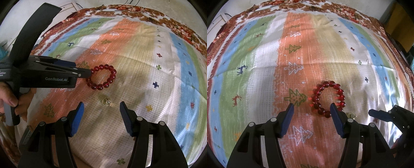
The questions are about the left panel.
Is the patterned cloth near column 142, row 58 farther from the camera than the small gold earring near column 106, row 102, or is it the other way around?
the patterned cloth
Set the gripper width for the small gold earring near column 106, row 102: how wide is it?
1.9 cm
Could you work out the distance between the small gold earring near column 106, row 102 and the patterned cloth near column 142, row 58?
15.5 cm
